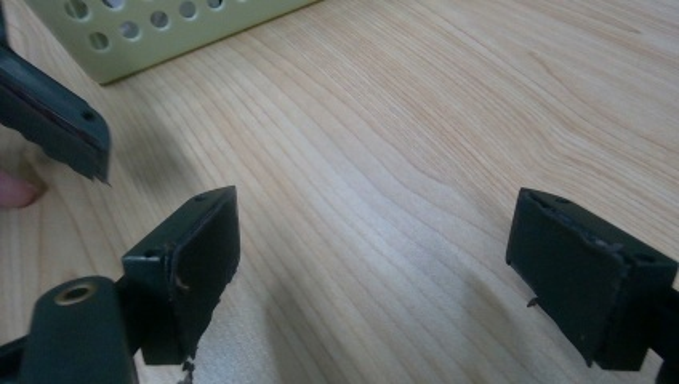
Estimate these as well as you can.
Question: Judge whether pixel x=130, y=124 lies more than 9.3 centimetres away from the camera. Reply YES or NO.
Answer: YES

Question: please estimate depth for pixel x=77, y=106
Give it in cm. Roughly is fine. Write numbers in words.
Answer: ten centimetres

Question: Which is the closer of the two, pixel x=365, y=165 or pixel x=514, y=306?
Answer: pixel x=514, y=306

